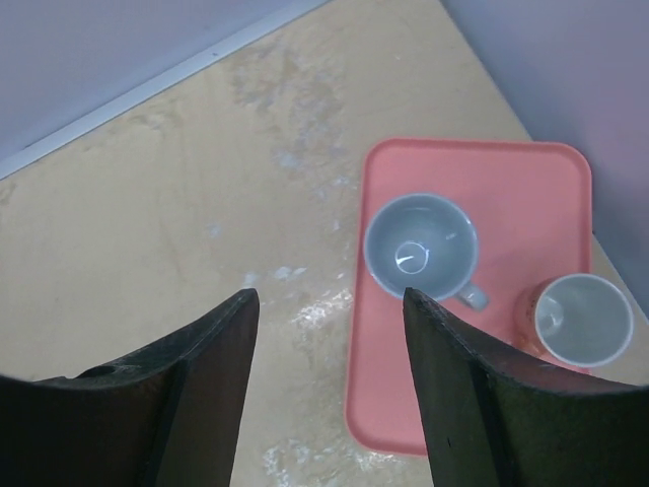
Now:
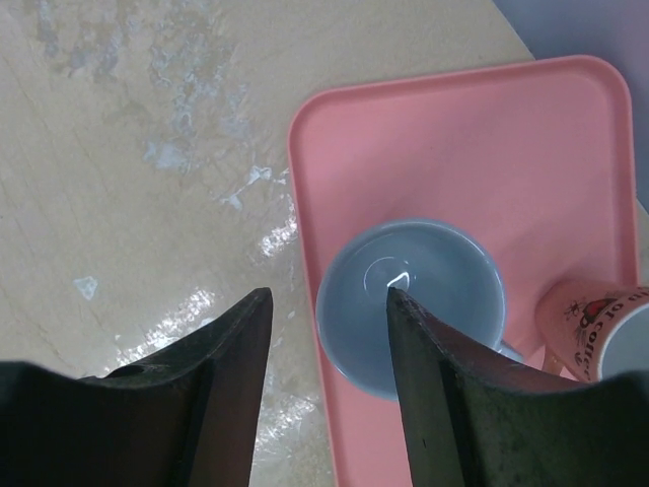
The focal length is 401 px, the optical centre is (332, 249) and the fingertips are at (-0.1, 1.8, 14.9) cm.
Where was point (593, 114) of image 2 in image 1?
[567, 181]
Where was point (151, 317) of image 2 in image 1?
[246, 257]
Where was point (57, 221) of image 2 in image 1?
[208, 186]
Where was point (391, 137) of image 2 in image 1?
[430, 172]
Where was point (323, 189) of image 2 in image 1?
[380, 196]
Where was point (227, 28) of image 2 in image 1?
[342, 95]
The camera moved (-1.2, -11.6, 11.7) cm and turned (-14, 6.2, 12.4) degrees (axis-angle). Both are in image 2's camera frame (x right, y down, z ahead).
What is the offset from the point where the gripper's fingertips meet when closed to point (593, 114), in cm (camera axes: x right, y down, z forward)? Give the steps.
Same point in image 1: (567, 181)
Lens distortion: small
With the camera's turn undone = (567, 181) rotated by (14, -6.2, -12.4) degrees = (499, 34)
Shift in x = 499 − 593 = -94 px
Pixels from centre = 499 − 332 = 167 px
Depth = (focal length × move right − pixels from centre × move ahead) / shift = (401 × (-1.2) − 167 × 11.7) / (-94) = (-481.2 − 1953.9) / (-94) = -2435.1 / (-94) = 25.9 cm
Right of the camera ≈ 17.2 cm
Down from the camera ≈ -8.9 cm
Offset = (right, down, depth) − fingertips = (17.2, -8.9, 25.9) − (-0.1, 1.8, 14.9) = (17.3, -10.7, 11.0) cm
Would the fingertips close on that exact spot? no
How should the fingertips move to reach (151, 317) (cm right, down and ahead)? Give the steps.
Same point in image 1: (246, 257)
Lens distortion: small
With the camera's turn undone = (246, 257) rotated by (14, -6.2, -12.4) degrees = (190, 181)
Shift in y = 181 − 317 = -136 px
Pixels from centre = 181 − 249 = -68 px
Depth = (focal length × move down − pixels from centre × move ahead) / shift = (401 × (-11.6) − (-68) × 11.7) / (-136) = (-4651.6 − (-795.6)) / (-136) = -3856 / (-136) = 28.4 cm
Right of the camera = (x − centre x) × depth / focal length = (151 − 332) × 28.4 / 401 = -12.8 cm
Down from the camera = (y − centre y) × depth / focal length = (317 − 249) × 28.4 / 401 = 4.8 cm
Offset = (right, down, depth) − fingertips = (-12.8, 4.8, 28.4) − (-0.1, 1.8, 14.9) = (-12.7, 3.0, 13.5) cm
Would the fingertips close on that exact spot? no
